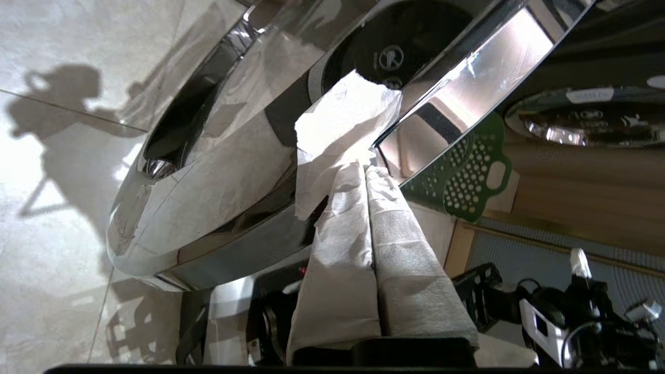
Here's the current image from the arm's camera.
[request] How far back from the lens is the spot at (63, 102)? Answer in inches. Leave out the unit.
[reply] 27.8
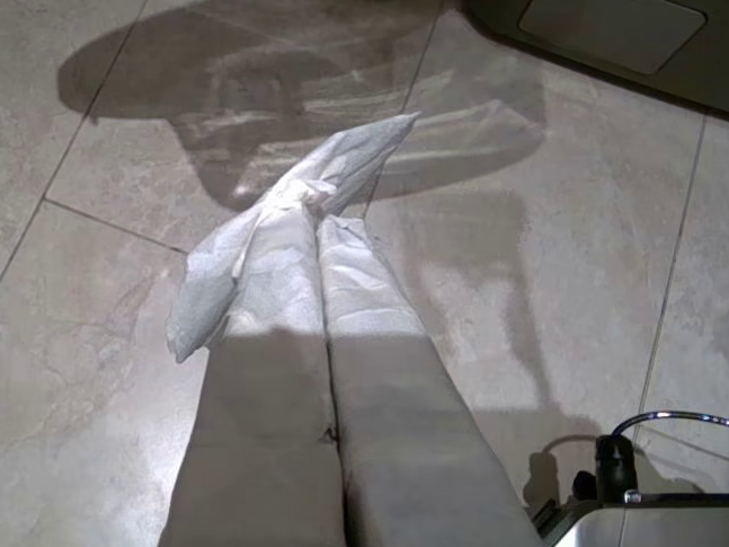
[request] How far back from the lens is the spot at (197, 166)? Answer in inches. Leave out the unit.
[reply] 33.4
